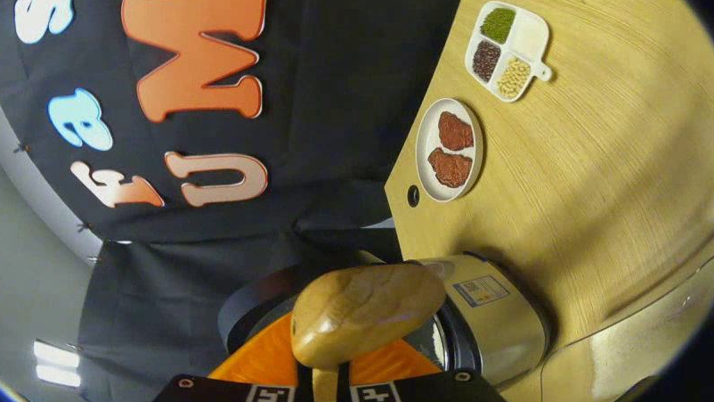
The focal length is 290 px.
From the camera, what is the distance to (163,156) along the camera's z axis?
0.647m

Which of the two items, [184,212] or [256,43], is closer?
[256,43]

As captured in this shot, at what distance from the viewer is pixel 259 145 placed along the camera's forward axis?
2.313 ft

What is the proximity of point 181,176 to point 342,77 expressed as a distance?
1.808 feet

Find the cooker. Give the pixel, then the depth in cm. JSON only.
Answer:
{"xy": [498, 324], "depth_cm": 25.3}

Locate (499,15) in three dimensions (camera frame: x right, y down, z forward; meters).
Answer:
(0.248, -0.325, 0.326)

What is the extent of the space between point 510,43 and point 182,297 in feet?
4.478

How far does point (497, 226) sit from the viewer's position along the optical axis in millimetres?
456

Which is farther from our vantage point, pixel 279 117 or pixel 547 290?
pixel 279 117

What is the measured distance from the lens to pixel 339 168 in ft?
2.790

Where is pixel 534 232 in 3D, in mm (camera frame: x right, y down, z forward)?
(267, 57, 366)

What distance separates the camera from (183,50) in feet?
1.411

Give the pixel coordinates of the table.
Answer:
[619,164]

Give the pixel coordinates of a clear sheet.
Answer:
[636,360]

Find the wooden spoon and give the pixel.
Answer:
(365, 311)

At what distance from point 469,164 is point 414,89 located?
0.936 feet

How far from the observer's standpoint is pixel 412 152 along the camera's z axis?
0.768 metres

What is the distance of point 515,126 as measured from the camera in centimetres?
39.1

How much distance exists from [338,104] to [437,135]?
9.78 inches

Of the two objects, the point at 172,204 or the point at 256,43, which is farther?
the point at 172,204

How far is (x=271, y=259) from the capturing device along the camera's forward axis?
1.087 meters
